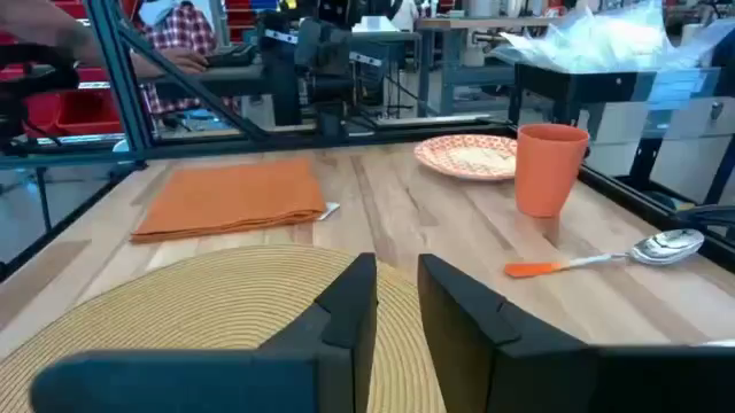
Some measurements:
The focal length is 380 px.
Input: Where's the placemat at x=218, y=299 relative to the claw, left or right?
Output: left
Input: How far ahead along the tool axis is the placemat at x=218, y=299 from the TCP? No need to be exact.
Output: 20 centimetres
